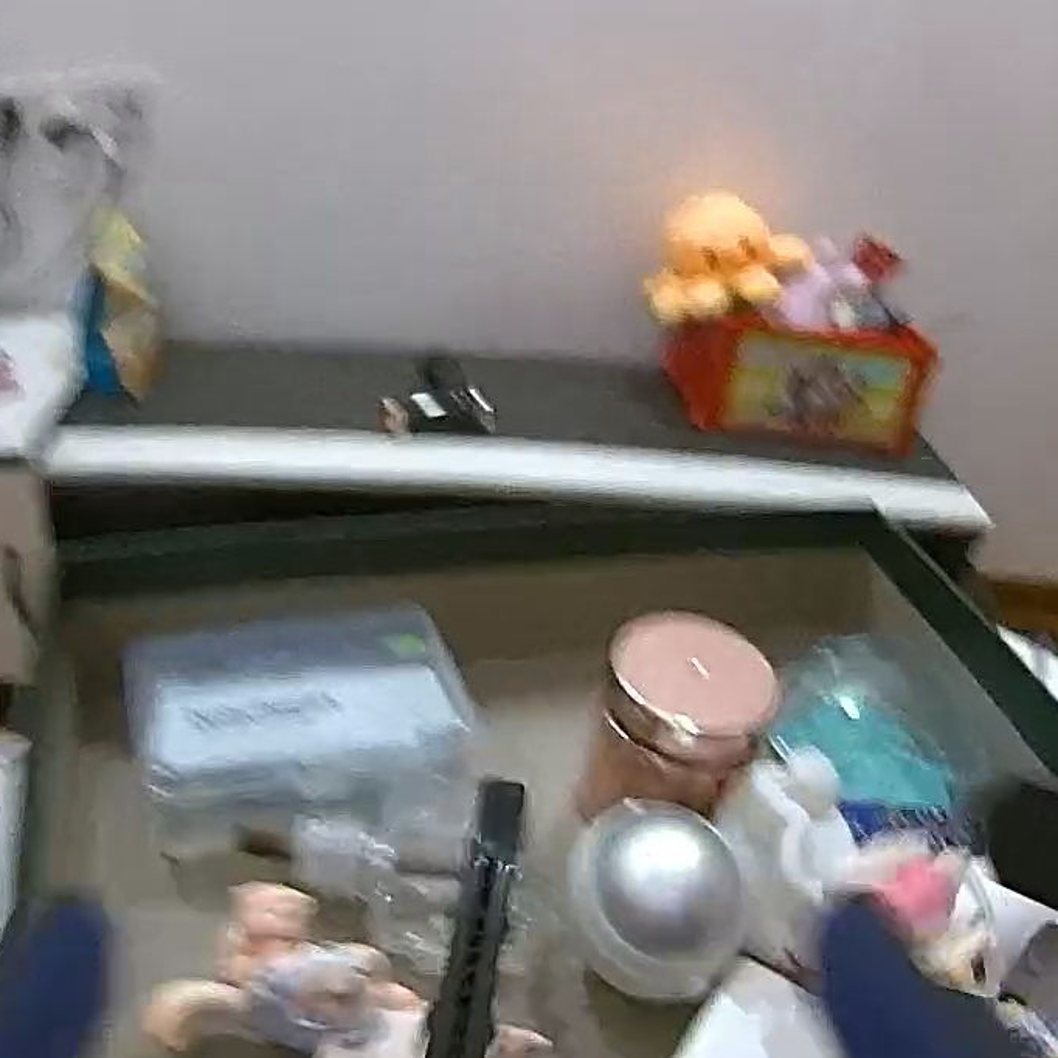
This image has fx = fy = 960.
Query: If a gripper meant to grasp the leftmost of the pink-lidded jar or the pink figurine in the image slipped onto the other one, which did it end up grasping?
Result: The pink-lidded jar
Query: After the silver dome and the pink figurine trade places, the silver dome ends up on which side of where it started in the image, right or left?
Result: Left
